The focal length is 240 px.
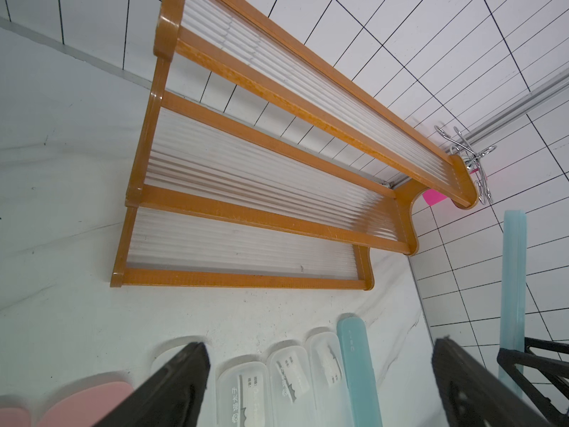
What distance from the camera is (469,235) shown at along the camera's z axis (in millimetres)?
642

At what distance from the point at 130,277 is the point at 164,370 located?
0.296 m

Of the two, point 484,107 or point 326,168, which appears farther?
point 484,107

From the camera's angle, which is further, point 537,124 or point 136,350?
point 537,124

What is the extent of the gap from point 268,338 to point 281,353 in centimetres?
3.1

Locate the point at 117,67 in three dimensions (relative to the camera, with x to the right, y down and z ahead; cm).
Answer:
(-29.7, -24.8, 47.1)

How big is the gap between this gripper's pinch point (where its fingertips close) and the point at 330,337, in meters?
0.426

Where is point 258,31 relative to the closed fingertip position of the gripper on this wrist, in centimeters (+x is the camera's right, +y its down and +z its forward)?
(-3.4, -20.8, 13.1)

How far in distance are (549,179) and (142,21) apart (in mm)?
913

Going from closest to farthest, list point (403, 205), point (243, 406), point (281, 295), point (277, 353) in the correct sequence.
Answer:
point (243, 406) → point (277, 353) → point (281, 295) → point (403, 205)

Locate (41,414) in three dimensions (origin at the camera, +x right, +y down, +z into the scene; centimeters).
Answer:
(-23.9, 18.7, 26.8)

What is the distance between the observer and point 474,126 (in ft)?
2.099

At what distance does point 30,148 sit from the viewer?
35.1cm

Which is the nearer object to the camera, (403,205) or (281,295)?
(281,295)

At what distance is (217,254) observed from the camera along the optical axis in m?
0.419

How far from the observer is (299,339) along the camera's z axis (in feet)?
1.471

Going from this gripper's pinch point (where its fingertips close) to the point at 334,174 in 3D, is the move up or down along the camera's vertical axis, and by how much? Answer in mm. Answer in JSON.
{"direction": "up", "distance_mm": 119}

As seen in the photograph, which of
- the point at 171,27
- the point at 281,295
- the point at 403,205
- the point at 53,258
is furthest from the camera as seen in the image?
the point at 403,205

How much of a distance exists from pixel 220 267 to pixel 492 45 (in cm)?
68.7

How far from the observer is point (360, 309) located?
1.836 feet

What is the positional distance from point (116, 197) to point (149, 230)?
0.209 ft

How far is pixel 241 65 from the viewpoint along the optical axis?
190 mm

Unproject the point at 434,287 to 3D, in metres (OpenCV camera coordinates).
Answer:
(0.474, 0.218, 0.702)

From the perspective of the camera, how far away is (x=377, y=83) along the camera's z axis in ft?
1.740

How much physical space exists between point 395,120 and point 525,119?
54.3 cm

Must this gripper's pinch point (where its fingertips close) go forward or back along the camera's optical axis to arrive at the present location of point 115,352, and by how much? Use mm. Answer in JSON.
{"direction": "forward", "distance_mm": 218}

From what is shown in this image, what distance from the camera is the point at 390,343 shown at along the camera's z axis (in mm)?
573
